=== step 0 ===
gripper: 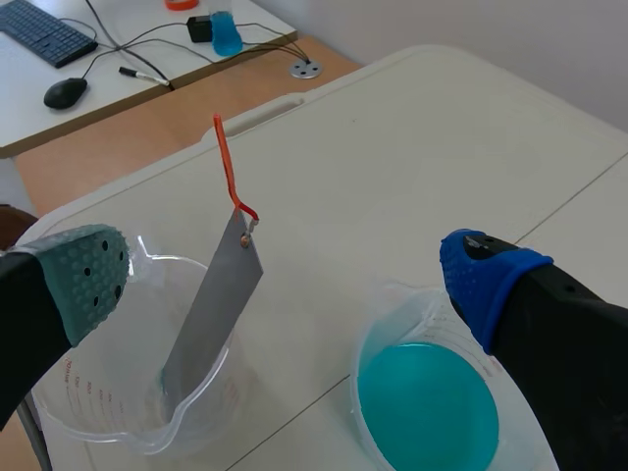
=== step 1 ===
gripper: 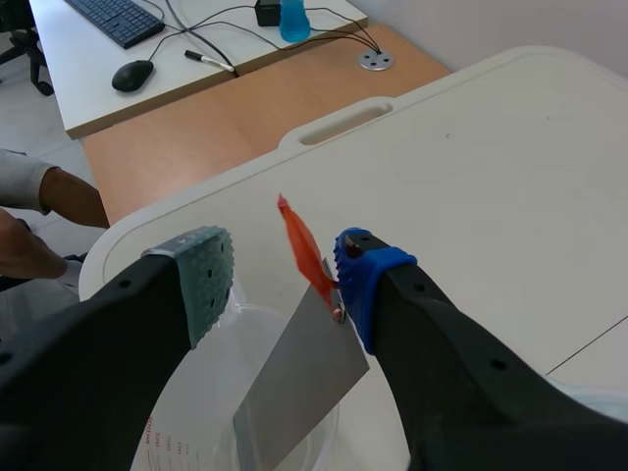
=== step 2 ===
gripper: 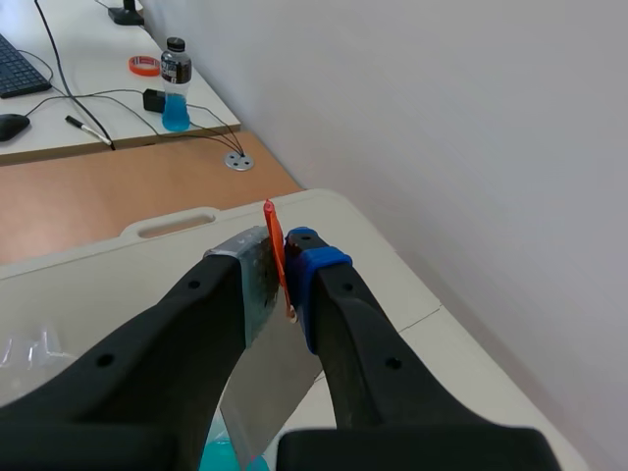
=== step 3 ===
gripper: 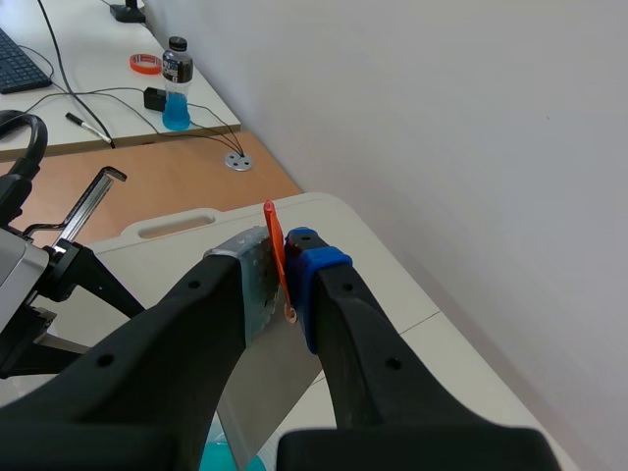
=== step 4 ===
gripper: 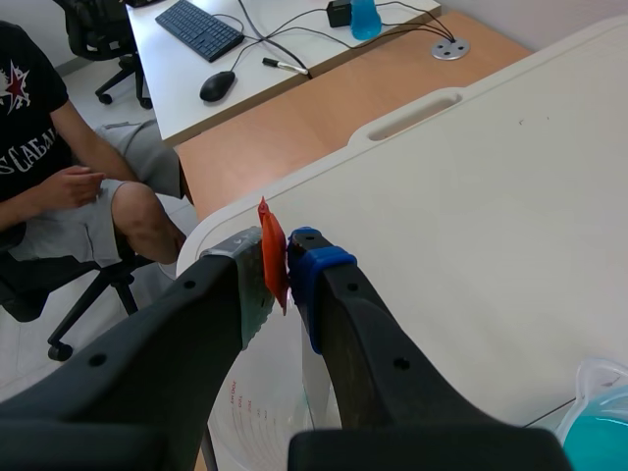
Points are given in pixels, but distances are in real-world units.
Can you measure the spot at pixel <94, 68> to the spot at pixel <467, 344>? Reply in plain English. Estimated: 314.4 cm.
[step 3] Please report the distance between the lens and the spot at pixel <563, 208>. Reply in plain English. Somewhere near 50.3 cm.
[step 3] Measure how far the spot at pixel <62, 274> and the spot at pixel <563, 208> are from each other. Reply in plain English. roughly 55.3 cm
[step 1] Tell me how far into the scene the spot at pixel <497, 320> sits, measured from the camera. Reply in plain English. I'd say 25.4 cm.
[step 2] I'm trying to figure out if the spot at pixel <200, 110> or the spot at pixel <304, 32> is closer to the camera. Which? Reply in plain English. That's the spot at pixel <304, 32>.
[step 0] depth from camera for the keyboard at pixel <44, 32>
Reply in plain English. 91.2 cm.
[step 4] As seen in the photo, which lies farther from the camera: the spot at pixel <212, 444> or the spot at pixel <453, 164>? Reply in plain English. I'd go with the spot at pixel <453, 164>.
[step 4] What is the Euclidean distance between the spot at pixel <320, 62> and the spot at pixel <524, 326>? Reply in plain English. About 72.8 cm, straight-line.
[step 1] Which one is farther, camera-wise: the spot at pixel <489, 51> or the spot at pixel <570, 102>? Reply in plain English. The spot at pixel <489, 51> is deeper.
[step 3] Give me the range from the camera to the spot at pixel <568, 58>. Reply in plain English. It's about 45.6 cm away.
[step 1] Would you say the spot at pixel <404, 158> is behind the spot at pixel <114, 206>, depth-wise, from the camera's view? No
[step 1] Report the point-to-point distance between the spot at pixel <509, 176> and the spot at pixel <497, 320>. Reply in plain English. roughly 13.2 cm
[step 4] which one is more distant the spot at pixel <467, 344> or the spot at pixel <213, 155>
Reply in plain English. That's the spot at pixel <213, 155>.
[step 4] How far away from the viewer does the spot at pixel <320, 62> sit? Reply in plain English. About 82.1 cm from the camera.
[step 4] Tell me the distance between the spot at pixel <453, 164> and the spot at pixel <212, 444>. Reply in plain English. Straight line: 28.4 cm.
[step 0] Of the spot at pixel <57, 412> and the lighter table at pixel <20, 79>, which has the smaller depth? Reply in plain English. The spot at pixel <57, 412> is closer to the camera.
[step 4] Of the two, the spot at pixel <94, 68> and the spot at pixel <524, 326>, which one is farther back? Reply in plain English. It would be the spot at pixel <94, 68>.
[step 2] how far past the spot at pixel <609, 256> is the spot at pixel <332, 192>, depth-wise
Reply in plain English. 15.4 cm.
